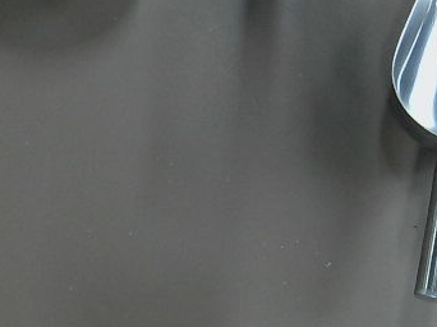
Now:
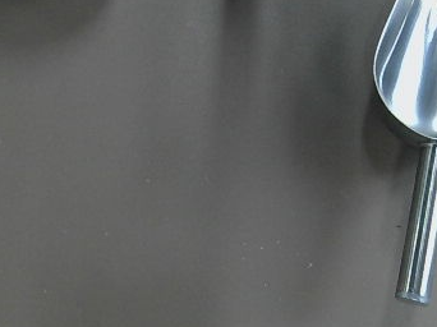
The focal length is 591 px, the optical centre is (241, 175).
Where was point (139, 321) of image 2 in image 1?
[163, 318]
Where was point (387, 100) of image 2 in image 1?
[405, 103]
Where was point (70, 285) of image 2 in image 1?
[95, 283]
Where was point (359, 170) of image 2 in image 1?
[377, 171]
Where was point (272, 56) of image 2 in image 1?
[292, 61]
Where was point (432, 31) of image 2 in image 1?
out of view
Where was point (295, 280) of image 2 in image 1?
[315, 278]
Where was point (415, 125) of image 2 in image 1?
[433, 128]
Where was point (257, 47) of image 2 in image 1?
[277, 52]
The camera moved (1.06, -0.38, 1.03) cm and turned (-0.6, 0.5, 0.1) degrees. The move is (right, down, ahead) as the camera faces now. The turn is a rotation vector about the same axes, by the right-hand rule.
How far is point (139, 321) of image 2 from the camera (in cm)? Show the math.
In image 1: (163, 318)
Lens distortion: small
With the camera's turn undone = (163, 318) rotated by (0.6, -0.5, -0.1) degrees = (158, 312)
Shift in x = 158 - 139 = 19 px
Pixels from centre = 158 - 241 = -83 px
Depth = (focal length * move right - pixels from centre * move ahead) / shift = (591 * 1.06 - (-83) * 1.03) / 19 = (626.46 - (-85.49)) / 19 = 711.95 / 19 = 37.5 cm
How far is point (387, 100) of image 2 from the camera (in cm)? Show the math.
In image 1: (405, 103)
Lens distortion: small
With the camera's turn undone = (405, 103) rotated by (0.6, -0.5, -0.1) degrees = (400, 97)
Shift in x = 400 - 387 = 13 px
Pixels from centre = 400 - 241 = 159 px
Depth = (focal length * move right - pixels from centre * move ahead) / shift = (591 * 1.06 - 159 * 1.03) / 13 = (626.46 - 163.77) / 13 = 462.69 / 13 = 35.6 cm
